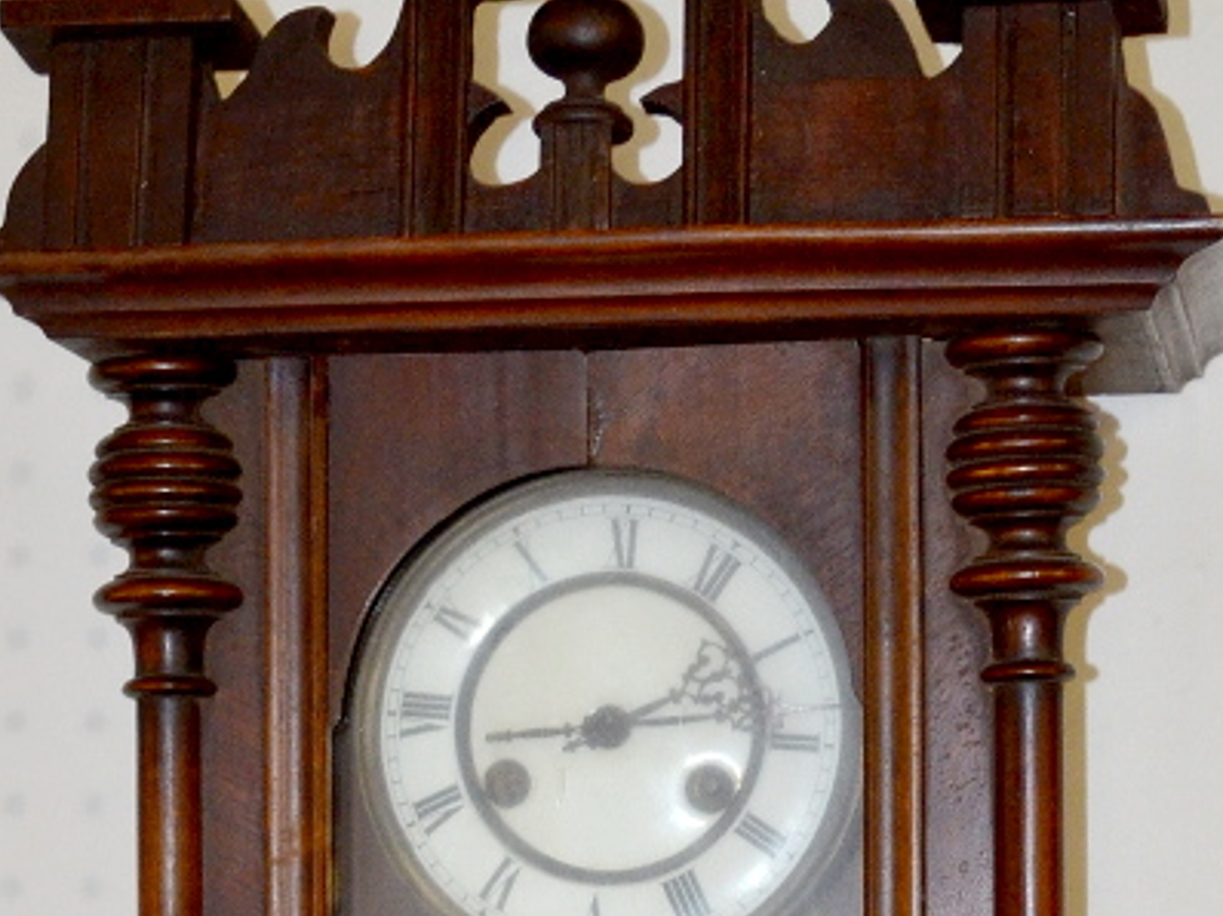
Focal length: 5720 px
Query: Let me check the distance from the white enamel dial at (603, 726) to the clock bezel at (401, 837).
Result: 72 mm
